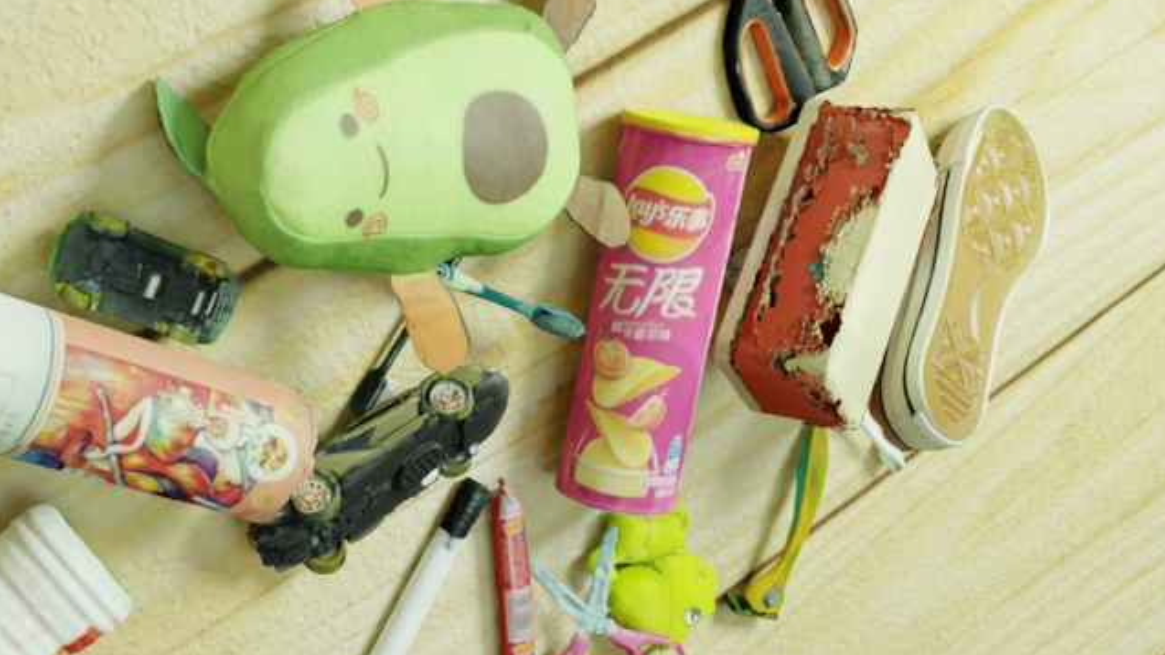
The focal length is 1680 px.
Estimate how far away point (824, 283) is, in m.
0.879
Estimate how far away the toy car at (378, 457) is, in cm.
85.2
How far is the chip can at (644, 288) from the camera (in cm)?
90.3
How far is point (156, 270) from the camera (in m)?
0.737
